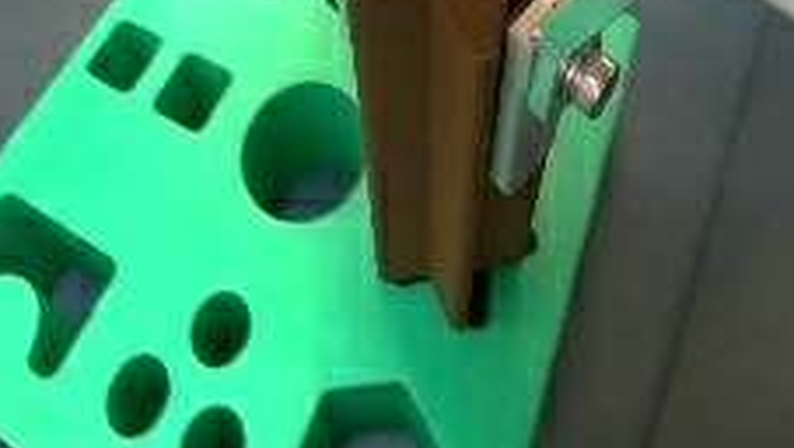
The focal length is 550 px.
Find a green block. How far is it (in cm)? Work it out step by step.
Position in the image: (169, 323)
Endpoints: (43, 98), (529, 440)
Size in the image = sqrt((529 - 43)^2 + (440 - 98)^2) = 594 px
Actual size ≈ 22.9 cm
Distance = focal length * actual size / size in the image = 550 * 22.9 / 594 = 21.2 cm
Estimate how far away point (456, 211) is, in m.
0.14
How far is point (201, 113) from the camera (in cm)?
26.8
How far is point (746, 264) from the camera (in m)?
0.23
